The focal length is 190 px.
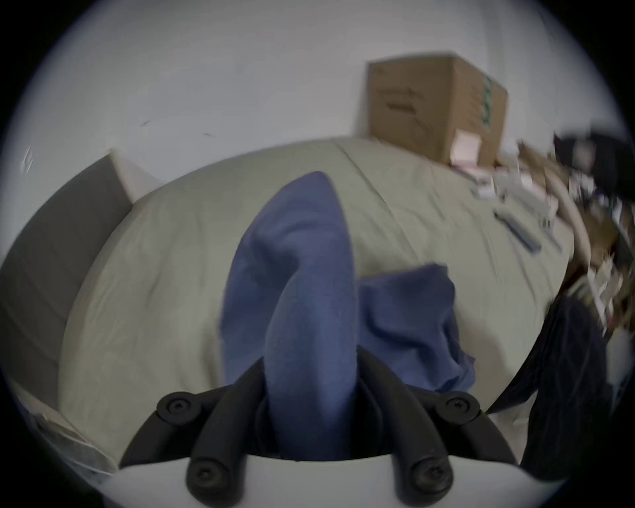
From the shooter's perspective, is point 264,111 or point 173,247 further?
point 264,111

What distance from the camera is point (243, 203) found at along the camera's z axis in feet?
1.780

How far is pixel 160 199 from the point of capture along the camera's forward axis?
2.103 ft

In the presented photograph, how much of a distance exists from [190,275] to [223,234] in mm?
140

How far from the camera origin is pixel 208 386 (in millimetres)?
174

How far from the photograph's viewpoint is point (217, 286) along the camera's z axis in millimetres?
298

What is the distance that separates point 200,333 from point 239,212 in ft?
1.186

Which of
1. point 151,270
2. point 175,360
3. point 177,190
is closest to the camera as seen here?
point 175,360

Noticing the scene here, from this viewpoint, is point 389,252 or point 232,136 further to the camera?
point 232,136

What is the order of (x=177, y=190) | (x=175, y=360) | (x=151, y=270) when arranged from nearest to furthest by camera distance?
(x=175, y=360), (x=151, y=270), (x=177, y=190)

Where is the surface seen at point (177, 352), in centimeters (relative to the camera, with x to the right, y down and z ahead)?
(-20.4, 14.2, 20.0)

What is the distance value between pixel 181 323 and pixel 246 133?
96.1 cm

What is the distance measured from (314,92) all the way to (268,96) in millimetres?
236

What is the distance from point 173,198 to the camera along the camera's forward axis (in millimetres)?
623

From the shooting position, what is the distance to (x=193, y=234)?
415 mm

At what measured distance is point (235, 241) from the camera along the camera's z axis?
0.397 m

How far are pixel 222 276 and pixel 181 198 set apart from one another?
1.820 ft

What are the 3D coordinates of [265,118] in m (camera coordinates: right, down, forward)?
(-0.272, -0.705, 0.786)

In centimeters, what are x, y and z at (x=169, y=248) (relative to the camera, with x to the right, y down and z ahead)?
(-36.8, -1.6, 37.3)

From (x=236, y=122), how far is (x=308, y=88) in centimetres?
40.9

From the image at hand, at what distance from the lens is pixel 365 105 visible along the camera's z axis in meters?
0.818

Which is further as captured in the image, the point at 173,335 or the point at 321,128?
the point at 321,128

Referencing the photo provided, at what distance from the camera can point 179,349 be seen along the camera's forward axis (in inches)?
8.02
